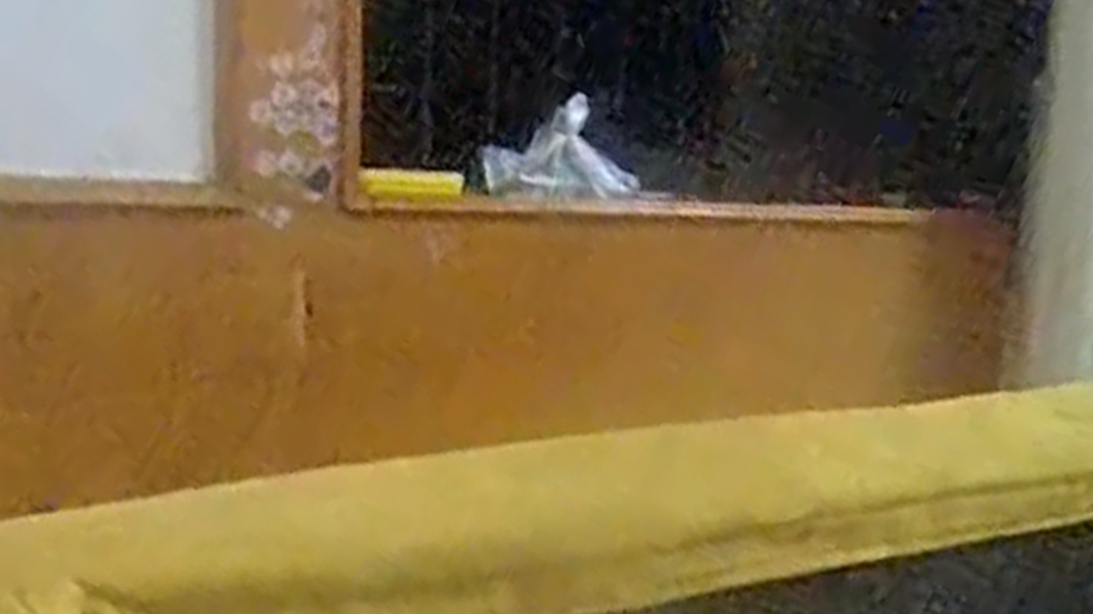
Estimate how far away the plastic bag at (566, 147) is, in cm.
139.2
